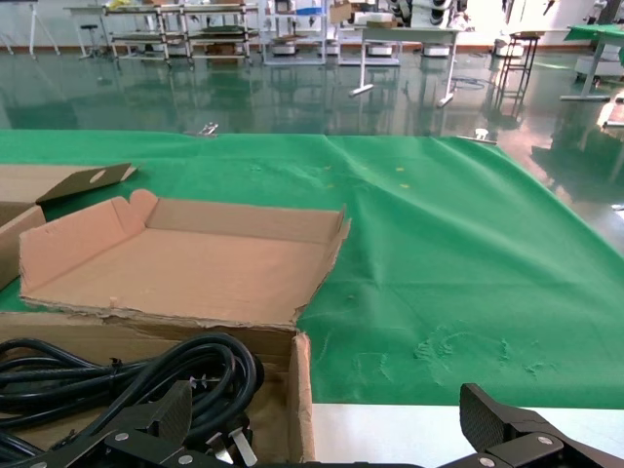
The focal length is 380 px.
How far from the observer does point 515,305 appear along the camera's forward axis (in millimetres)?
341

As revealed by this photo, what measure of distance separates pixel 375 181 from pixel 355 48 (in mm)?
4412

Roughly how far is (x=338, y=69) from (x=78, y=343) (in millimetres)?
4254

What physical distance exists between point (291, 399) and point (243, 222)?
0.799 ft

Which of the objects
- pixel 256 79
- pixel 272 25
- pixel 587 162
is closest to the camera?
pixel 587 162

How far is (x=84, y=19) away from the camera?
4792 millimetres

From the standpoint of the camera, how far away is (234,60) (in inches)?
180.17

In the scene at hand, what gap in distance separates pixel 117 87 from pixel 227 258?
13.841ft

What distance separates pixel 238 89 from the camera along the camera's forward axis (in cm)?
362.8

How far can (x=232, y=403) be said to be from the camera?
0.769ft

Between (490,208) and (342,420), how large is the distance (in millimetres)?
345

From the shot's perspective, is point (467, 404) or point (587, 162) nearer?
point (467, 404)

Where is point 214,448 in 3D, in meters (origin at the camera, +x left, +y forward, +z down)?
(0.058, 0.220, 0.124)

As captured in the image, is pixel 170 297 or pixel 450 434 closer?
pixel 450 434

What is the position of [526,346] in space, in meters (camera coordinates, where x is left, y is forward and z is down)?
(-0.170, 0.304, 0.089)

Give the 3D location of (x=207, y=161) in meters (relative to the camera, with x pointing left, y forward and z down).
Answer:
(0.174, 0.622, -0.122)

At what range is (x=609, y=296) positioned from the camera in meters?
0.346

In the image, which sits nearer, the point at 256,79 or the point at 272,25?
the point at 256,79

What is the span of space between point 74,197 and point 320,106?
2.884 meters

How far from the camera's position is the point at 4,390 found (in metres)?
0.255

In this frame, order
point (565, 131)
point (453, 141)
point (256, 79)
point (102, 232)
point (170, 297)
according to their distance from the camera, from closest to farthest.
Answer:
point (170, 297) < point (102, 232) < point (453, 141) < point (565, 131) < point (256, 79)

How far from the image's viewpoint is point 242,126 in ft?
9.368

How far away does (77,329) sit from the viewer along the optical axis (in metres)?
0.289
